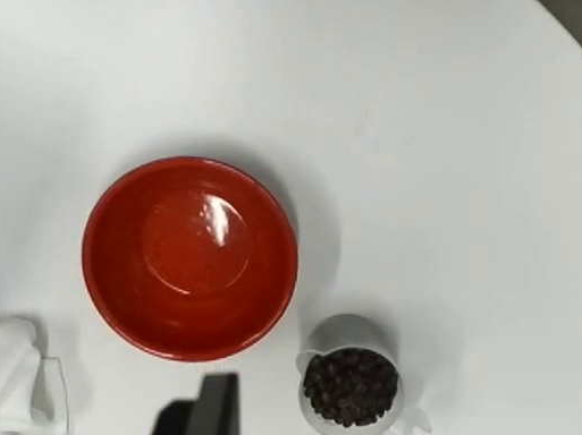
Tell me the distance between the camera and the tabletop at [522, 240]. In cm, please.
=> 68.5
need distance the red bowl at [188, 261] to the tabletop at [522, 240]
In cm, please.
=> 27.5
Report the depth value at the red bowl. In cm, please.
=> 68.2
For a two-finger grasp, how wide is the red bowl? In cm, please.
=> 16.5
